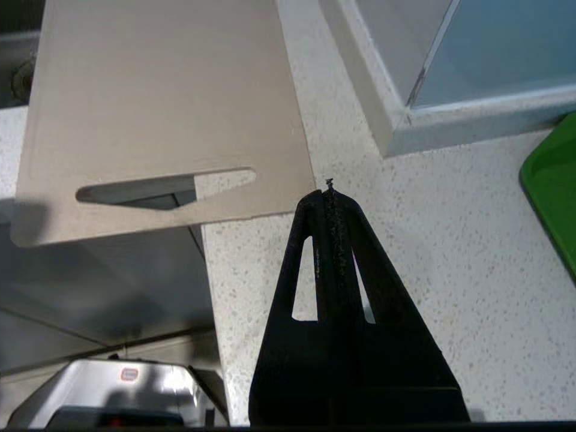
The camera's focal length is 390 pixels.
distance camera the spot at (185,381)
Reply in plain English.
In camera coordinates, the spot at (185,381) has a depth of 850 millimetres.
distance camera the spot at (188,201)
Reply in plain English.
In camera coordinates, the spot at (188,201) has a depth of 353 millimetres.
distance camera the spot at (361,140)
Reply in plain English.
In camera coordinates, the spot at (361,140) has a depth of 370 millimetres.
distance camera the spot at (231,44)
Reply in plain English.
In camera coordinates, the spot at (231,44) has a depth of 415 millimetres.
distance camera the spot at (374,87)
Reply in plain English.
In camera coordinates, the spot at (374,87) has a depth of 345 millimetres.
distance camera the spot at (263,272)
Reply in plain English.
In camera coordinates, the spot at (263,272) has a depth of 312 millimetres.
